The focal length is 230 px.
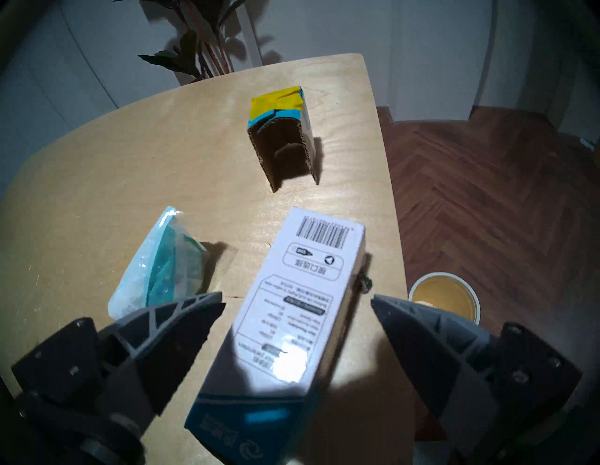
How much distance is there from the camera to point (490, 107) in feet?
4.301

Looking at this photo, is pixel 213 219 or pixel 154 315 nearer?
pixel 154 315

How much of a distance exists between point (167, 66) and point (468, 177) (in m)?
1.589

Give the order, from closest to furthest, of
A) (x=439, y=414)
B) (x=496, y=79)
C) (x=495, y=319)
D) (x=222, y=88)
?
(x=439, y=414) → (x=222, y=88) → (x=495, y=319) → (x=496, y=79)

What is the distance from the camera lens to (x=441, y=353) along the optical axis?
2.50 inches

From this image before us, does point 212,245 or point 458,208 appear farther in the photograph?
point 458,208

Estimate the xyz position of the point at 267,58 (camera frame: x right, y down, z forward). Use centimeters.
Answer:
(-18.7, -109.0, 130.7)

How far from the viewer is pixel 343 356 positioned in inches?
5.06

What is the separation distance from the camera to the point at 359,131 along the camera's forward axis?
22.8 centimetres

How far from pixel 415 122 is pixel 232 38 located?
1170 mm

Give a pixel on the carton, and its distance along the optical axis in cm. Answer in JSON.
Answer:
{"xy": [291, 311], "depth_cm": 10.3}

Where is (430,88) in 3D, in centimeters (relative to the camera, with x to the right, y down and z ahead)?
(76.4, -83.2, 116.4)

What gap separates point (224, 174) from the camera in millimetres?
234

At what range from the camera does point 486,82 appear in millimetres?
1195

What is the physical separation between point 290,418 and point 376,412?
0.189 ft

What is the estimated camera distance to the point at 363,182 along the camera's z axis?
192 mm

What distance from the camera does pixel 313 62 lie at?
13.44 inches

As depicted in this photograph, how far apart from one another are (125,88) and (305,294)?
2187 millimetres
